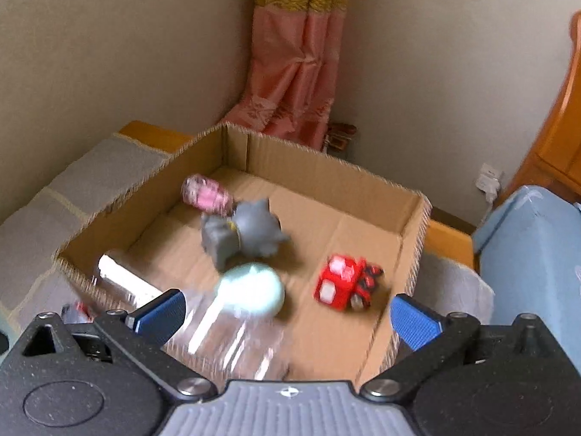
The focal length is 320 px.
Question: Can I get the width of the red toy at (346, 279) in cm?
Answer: 4.6 cm

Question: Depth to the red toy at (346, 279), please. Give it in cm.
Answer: 25.8 cm

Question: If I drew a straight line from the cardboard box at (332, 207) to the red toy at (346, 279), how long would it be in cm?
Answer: 13.2 cm

